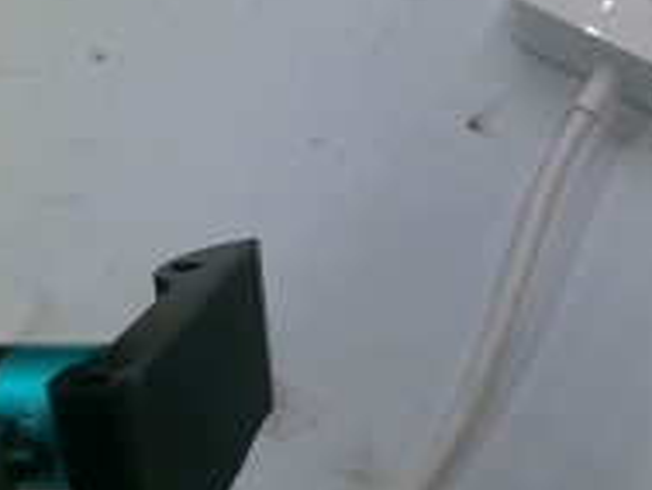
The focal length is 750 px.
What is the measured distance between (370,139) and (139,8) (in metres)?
0.115

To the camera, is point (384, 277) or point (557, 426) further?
point (384, 277)

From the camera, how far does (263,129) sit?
285 millimetres

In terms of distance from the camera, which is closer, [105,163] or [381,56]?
[381,56]

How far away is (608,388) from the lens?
0.221 meters

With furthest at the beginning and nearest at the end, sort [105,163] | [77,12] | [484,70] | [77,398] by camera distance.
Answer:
[77,12], [105,163], [484,70], [77,398]

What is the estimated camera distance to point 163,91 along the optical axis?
304mm

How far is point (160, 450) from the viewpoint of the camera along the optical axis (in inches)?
3.15

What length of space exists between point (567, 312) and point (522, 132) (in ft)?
0.214

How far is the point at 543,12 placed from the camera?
0.762 feet

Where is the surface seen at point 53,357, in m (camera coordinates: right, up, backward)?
(-0.029, -0.012, -0.088)

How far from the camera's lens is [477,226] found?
24.9 centimetres

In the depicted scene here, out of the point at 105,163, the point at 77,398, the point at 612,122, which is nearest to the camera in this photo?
the point at 77,398

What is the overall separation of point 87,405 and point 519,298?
0.179 metres

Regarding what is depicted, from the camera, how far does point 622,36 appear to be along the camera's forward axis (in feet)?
0.724

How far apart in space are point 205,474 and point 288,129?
0.670 feet

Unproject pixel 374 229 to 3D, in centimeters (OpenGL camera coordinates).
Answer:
(1.7, 0.5, -26.0)

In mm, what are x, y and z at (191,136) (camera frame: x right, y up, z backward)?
(-48, 40, -294)

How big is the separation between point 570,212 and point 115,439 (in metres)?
0.195

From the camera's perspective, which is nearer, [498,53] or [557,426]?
[557,426]

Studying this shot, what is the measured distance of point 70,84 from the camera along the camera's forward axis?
0.318 meters

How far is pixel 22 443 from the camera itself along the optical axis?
84 mm

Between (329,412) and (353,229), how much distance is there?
6.3cm
